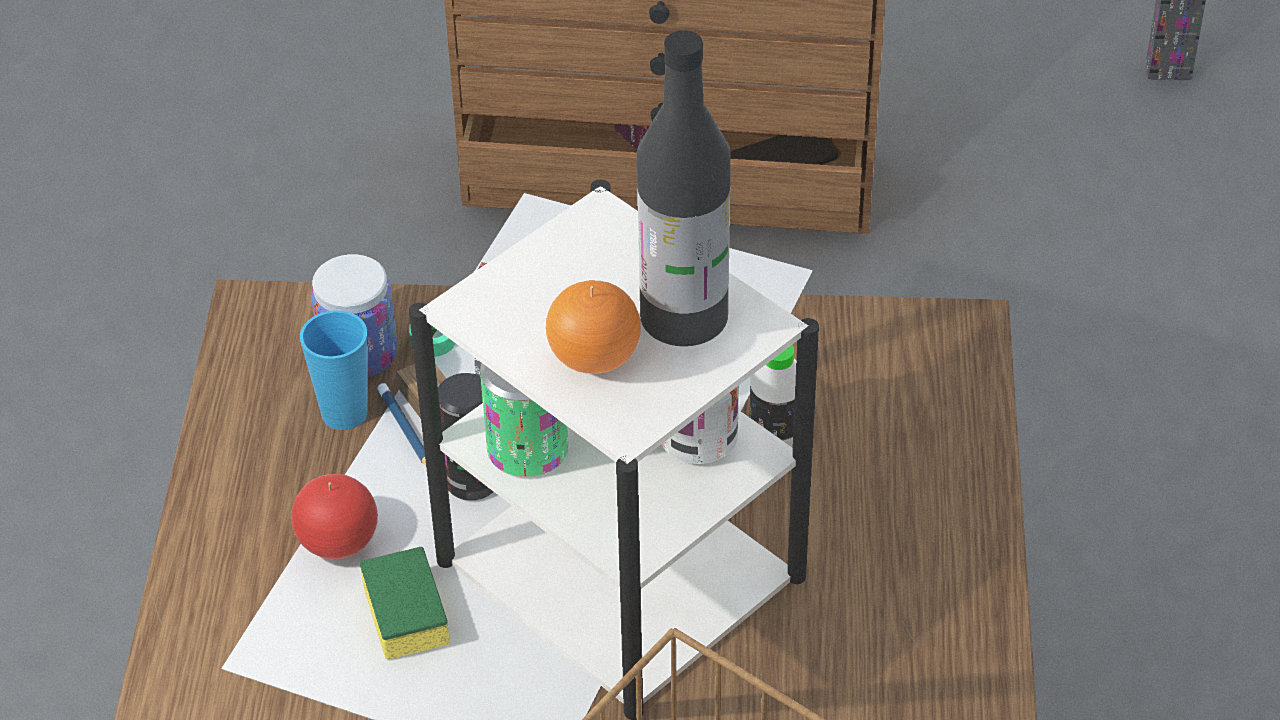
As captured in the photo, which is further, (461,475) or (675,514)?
(461,475)

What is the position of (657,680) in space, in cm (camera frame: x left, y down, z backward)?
(-1.6, 29.4, -237.7)

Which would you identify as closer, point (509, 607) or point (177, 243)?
point (509, 607)

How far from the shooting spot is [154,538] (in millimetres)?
3381

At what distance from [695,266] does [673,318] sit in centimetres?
6.4

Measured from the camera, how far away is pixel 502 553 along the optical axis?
248.3 cm

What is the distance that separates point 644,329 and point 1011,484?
1.669 ft

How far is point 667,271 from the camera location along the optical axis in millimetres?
2145

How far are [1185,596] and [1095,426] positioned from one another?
303mm

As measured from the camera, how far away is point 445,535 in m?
2.45

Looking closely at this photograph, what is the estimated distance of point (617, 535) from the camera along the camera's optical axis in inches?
89.77

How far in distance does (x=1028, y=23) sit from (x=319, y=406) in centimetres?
184.6

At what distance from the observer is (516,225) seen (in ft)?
9.22

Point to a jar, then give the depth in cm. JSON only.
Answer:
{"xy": [361, 299], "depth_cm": 258.2}

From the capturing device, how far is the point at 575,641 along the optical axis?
240.9 centimetres

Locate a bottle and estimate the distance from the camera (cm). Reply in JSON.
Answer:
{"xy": [683, 207], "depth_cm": 209.0}

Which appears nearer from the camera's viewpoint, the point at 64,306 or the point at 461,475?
the point at 461,475

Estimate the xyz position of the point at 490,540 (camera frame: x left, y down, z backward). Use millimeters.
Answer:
(144, 174, -2495)

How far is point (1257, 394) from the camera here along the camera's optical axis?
353.0cm
